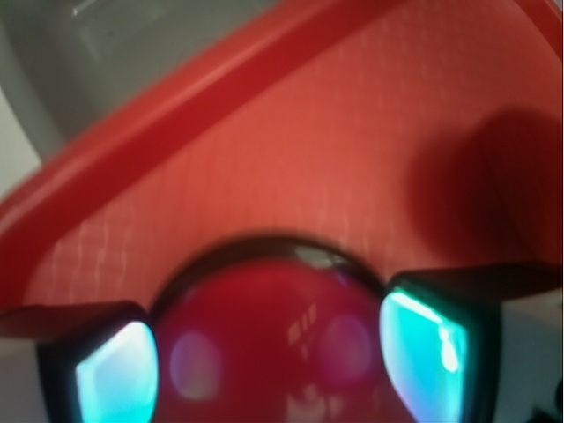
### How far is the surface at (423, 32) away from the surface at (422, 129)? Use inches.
1.6

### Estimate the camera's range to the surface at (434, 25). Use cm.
10.6

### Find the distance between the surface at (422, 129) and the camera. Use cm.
10.2

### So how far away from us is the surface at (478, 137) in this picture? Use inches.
4.0

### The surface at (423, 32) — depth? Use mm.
106

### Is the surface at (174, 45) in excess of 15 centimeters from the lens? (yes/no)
no

